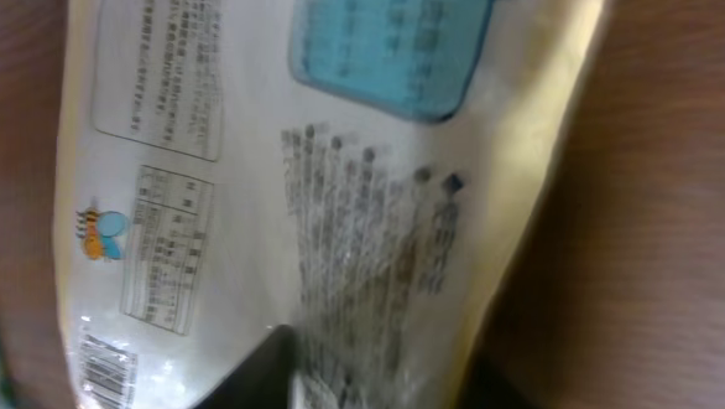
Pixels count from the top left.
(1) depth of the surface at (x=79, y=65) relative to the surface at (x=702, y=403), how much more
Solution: 7.9 centimetres
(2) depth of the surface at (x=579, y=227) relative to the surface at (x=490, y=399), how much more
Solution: 2.0 centimetres
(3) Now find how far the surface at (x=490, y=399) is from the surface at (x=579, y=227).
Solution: 4.1 centimetres
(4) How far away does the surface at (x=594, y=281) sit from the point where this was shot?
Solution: 8.1 centimetres
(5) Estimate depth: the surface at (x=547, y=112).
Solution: 8.1 centimetres
